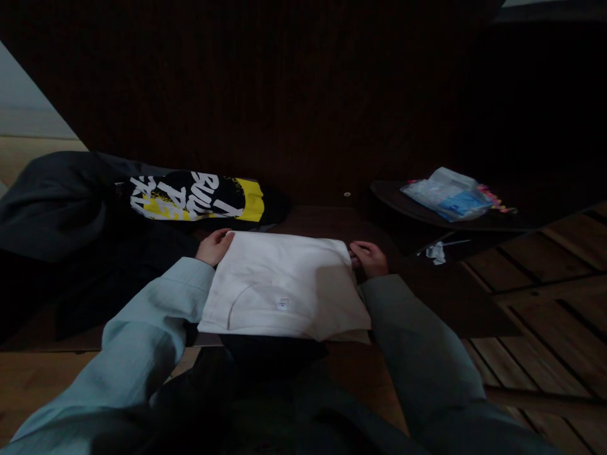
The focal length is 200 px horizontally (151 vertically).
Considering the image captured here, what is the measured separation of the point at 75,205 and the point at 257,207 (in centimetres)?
33.7

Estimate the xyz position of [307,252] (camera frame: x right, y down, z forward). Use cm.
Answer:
(0.7, 7.0, 42.1)

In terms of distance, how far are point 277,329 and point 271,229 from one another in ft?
0.939

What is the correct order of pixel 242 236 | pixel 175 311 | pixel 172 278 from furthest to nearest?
pixel 242 236 > pixel 172 278 > pixel 175 311

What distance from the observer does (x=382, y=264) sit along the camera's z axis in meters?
0.404

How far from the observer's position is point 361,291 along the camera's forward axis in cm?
39.9

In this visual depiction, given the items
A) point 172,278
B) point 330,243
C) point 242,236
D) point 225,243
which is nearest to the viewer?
point 172,278

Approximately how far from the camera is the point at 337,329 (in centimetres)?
31.3

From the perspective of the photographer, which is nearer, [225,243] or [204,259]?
[204,259]

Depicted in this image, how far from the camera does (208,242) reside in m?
0.357

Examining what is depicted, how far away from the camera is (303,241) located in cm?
44.3

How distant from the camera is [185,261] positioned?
316 millimetres

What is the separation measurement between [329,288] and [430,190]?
36.4 cm

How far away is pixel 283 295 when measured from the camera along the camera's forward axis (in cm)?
33.9

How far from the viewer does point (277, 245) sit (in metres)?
0.421

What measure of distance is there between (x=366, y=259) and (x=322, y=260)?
0.085 meters

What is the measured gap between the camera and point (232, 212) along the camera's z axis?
429mm

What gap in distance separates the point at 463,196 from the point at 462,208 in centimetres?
3.8

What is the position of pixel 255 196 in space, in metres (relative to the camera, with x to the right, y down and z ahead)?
(-0.112, -0.093, 0.441)

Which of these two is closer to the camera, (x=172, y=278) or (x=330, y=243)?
(x=172, y=278)

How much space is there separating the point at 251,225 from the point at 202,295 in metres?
0.241

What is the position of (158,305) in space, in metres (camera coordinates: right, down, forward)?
(-0.204, 0.146, 0.248)

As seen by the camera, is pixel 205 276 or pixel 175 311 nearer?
pixel 175 311
